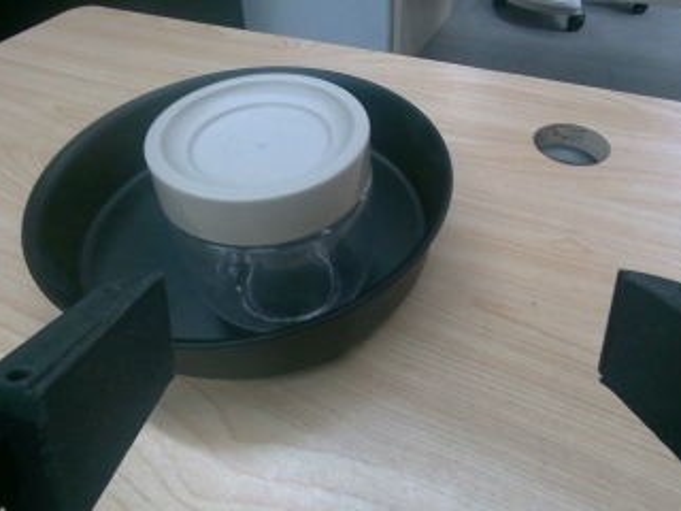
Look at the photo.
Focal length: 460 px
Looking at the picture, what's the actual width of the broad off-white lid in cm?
~7.1 cm

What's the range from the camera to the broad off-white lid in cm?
~16.5 cm

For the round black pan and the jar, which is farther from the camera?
the round black pan

